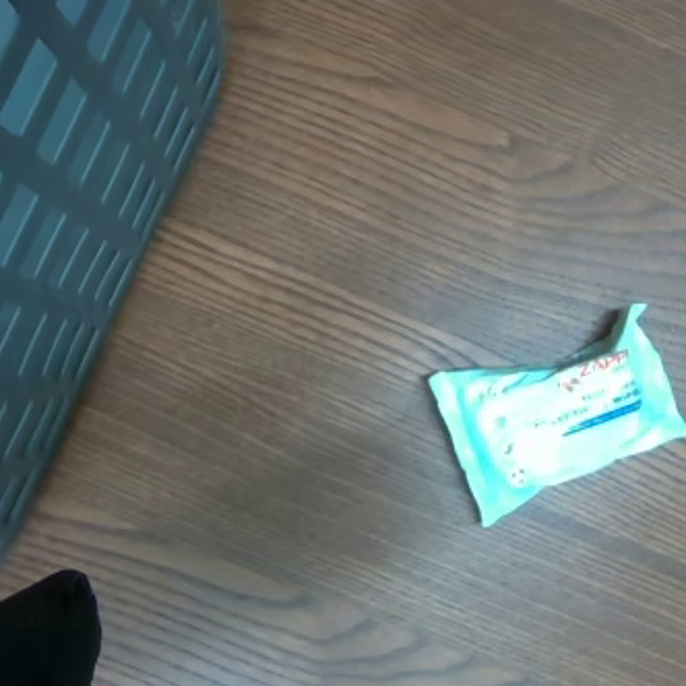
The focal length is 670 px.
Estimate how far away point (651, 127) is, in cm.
39.5
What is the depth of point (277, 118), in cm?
37.4
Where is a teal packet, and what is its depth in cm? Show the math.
Location: (544, 422)
Endpoints: (457, 451), (664, 373)
Span in the image = sqrt((664 - 457)^2 + (451 - 373)^2) = 221 px
Actual span: about 12.2 cm
Distance from the camera = focal length * actual span / span in the image = 670 * 12.2 / 221 = 37.0 cm
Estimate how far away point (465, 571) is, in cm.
37.2
